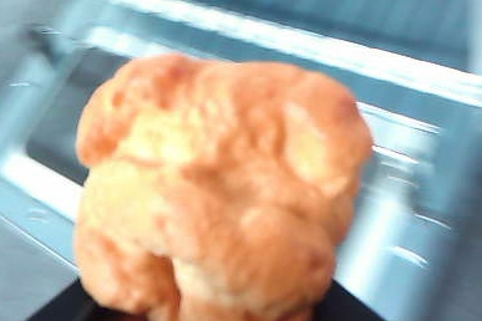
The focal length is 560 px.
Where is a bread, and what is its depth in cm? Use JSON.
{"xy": [217, 200], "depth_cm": 8.4}
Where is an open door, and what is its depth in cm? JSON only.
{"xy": [44, 149], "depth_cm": 41.4}
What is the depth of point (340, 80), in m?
0.322
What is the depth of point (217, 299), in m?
0.082
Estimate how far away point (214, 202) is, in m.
0.083
